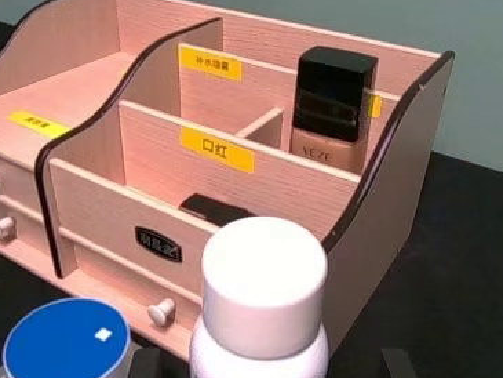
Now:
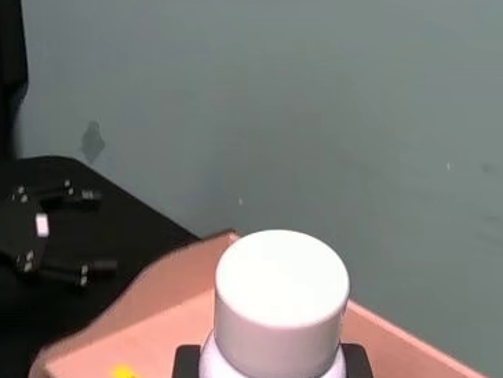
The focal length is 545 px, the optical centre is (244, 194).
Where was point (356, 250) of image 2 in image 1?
[260, 10]
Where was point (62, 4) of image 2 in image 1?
out of view
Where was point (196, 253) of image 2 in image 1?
[81, 4]
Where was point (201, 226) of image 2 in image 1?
hidden
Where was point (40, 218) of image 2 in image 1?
out of view
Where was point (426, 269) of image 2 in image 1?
[329, 7]
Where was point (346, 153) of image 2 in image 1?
out of view
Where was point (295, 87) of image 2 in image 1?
out of view
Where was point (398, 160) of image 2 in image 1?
out of view
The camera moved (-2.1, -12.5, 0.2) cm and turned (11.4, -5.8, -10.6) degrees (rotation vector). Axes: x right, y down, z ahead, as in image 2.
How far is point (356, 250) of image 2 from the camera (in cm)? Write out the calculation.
Same point in image 1: (260, 10)
Lens distortion: small
Without the rotation = (260, 10) rotated by (-11.4, 5.8, 10.6) degrees = (336, 134)
Disparity in y = 134 − 250 = -116 px
Pixels from centre = 134 − 194 = -60 px
Depth = (focal length × move down − pixels from centre × move ahead) ÷ disparity = (545 × (-12.5) − (-60) × 0.2) ÷ (-116) = (-6812.5 − (-12)) ÷ (-116) = -6800.5 ÷ (-116) = 58.6 cm
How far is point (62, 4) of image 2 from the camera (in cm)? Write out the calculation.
Same point in image 1: out of view, so can't triangulate
Depth by eye ≈ 87.8 cm
